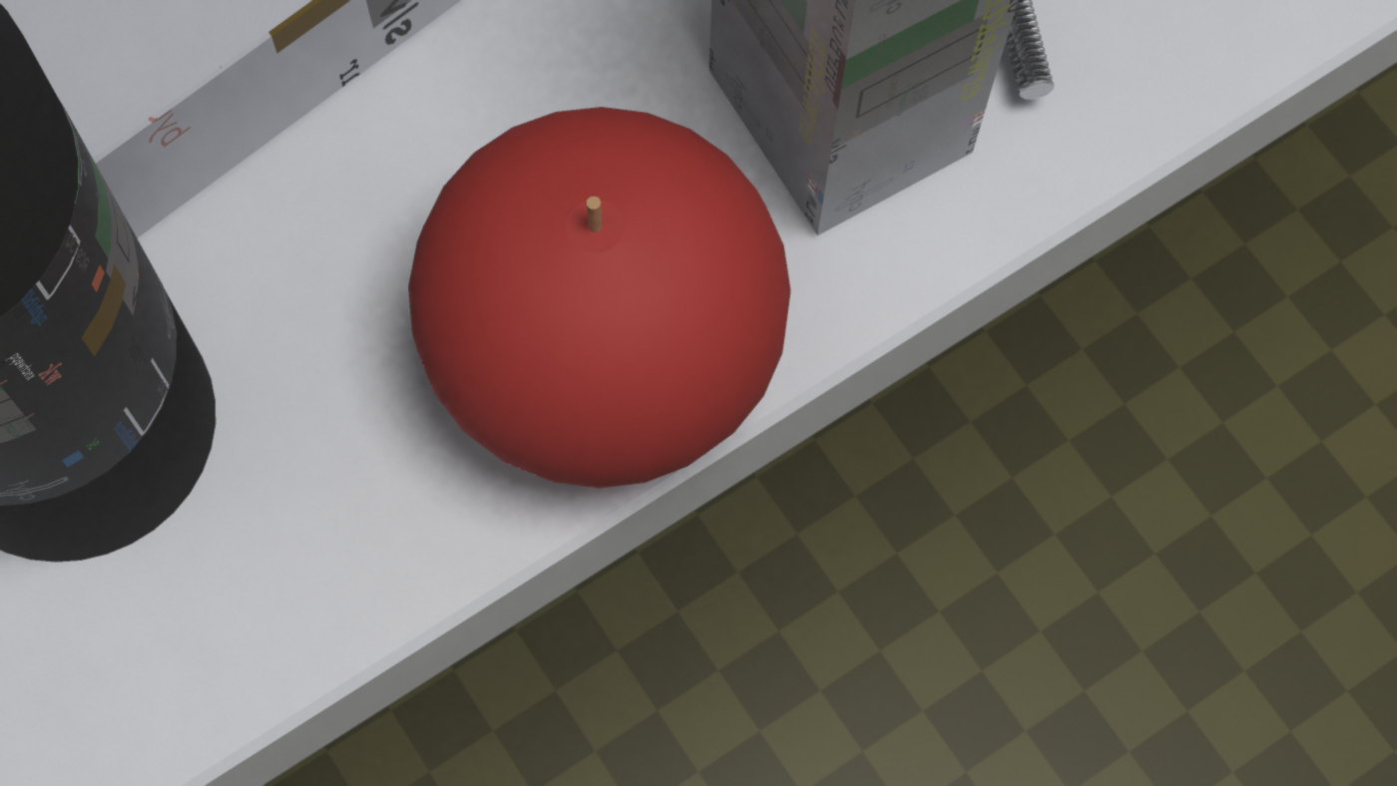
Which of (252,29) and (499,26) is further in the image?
(499,26)

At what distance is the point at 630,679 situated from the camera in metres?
1.061

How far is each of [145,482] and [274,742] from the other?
0.191ft

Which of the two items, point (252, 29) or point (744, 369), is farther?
point (252, 29)

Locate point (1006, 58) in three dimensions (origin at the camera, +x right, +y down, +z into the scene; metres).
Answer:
(0.069, -0.075, 0.491)

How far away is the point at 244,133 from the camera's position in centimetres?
47.1

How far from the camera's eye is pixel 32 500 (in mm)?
410

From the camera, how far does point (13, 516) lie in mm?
418

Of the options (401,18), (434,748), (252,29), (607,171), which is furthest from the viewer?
(434,748)

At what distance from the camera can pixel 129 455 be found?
1.365 feet

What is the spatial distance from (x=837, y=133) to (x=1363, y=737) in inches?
28.51

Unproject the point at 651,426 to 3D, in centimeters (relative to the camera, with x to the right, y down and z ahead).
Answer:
(-0.9, 0.6, 40.8)

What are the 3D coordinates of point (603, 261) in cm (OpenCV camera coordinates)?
(-1.7, -2.4, 39.9)

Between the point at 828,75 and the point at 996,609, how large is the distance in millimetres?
692

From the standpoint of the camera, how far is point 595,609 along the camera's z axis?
1072 millimetres

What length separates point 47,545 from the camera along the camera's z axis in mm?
437

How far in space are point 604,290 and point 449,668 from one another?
2.257 ft

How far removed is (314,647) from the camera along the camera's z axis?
17.47 inches

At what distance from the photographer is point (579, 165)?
40.7cm

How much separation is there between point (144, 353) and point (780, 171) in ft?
0.480

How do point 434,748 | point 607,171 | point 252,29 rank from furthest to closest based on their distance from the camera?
point 434,748
point 252,29
point 607,171

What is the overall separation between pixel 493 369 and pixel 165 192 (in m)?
0.104

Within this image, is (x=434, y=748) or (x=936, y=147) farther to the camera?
(x=434, y=748)
